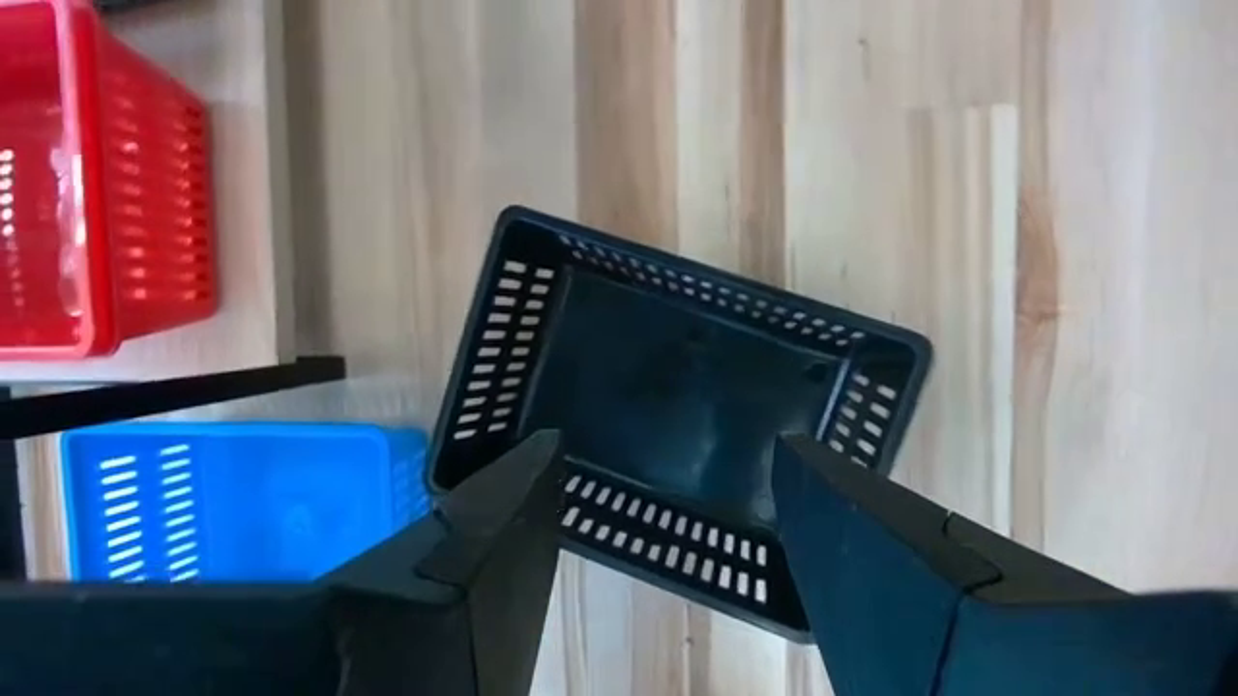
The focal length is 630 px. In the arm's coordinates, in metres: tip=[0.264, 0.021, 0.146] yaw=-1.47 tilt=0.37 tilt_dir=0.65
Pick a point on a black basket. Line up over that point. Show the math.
Black basket: at (676, 418)
Where the gripper would land: (723, 384)
Gap right in the picture ≈ -0.020 m
Gap up in the picture ≈ -0.016 m
Picture right, in the arm's axes = (cos(yaw), sin(yaw)) = (cos(-1.47), sin(-1.47)) = (0.101, -0.995)
Picture up, in the arm's axes = (-sin(yaw), cos(yaw)) = (0.995, 0.101)
Move = gap right × picture right + gap up × picture up = -0.020 × (0.101, -0.995) + (-0.016) × (0.995, 0.101) = (-0.018, 0.018) m
Goal = tip + move = (0.264, 0.021) + (-0.018, 0.018) = (0.246, 0.039) m
Distance to move = √((-0.018)² + 0.018²) = 0.025 m
Lined up already (within 0.02 m)? 0.025 ≥ 0.02, so no
